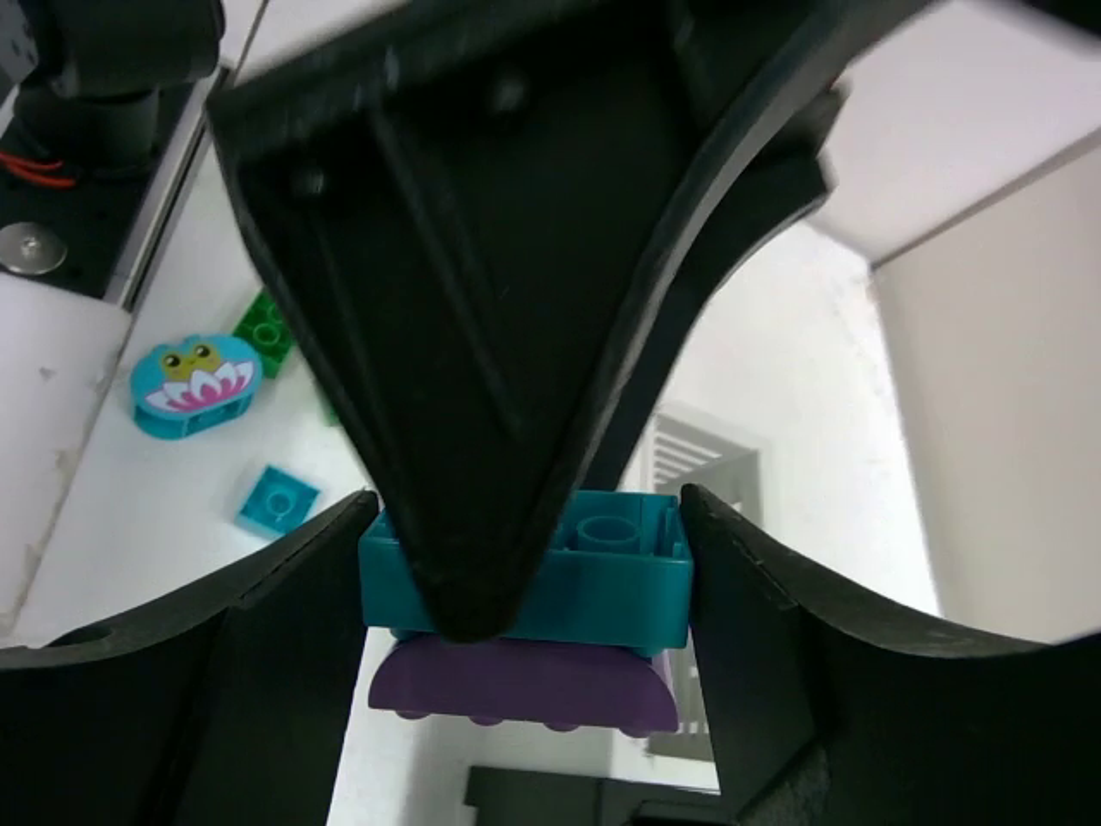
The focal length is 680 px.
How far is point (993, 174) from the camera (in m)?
0.72
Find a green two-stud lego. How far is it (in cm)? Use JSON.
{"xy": [262, 327], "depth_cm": 38.2}
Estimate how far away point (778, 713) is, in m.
0.08
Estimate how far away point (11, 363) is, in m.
0.33
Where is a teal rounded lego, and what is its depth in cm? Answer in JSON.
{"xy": [193, 386], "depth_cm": 34.0}
